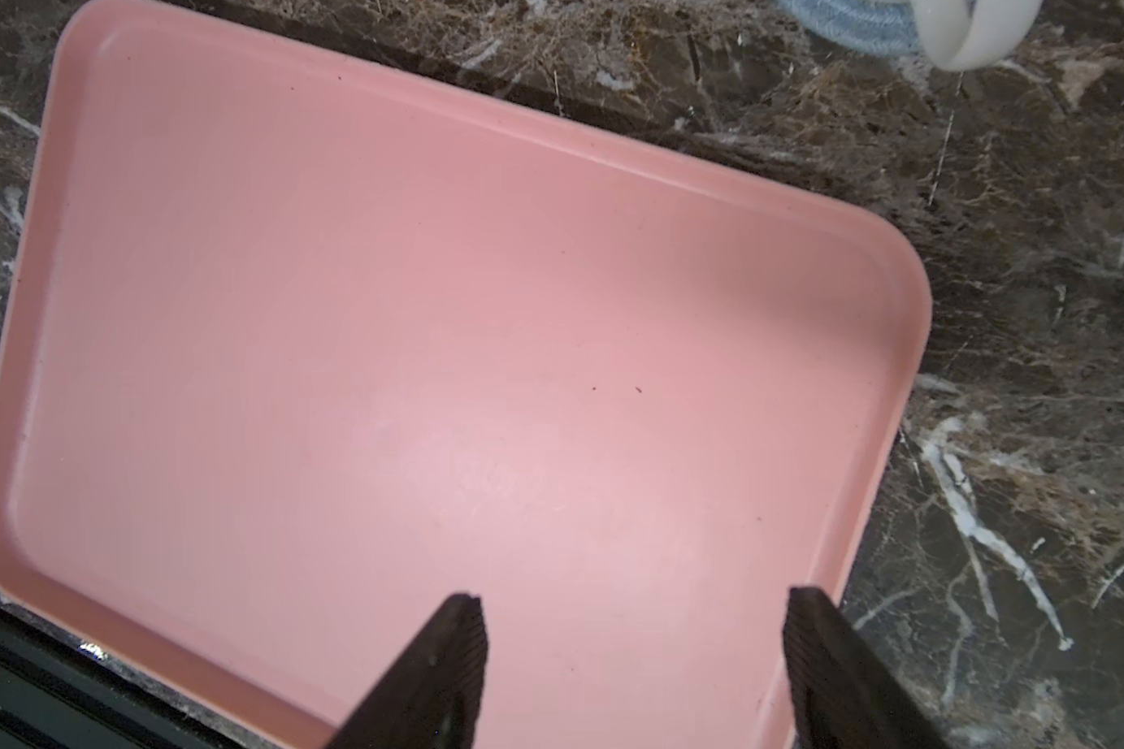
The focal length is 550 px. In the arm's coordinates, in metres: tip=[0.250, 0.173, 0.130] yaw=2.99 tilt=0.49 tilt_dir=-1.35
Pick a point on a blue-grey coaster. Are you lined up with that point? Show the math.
Blue-grey coaster: pixel (872, 27)
Spot straight below the gripper: (689, 448)
Offset right in the image ≈ 0.065 m
Offset up in the image ≈ 0.142 m
Image right, in the arm's axes = (cos(yaw), sin(yaw)) = (cos(2.99), sin(2.99)) = (-0.989, 0.151)
Image up, in the arm's axes = (-sin(yaw), cos(yaw)) = (-0.151, -0.989)
Move = offset right × image right + offset up × image up = 0.065 × (-0.989, 0.151) + 0.142 × (-0.151, -0.989) = (-0.086, -0.131) m
New position = tip + move = (0.250, 0.173) + (-0.086, -0.131) = (0.164, 0.042) m
Distance to move = √((-0.086)² + (-0.131)²) = 0.157 m
Lined up (within 0.02 m)? 0.157 ≥ 0.02, so no
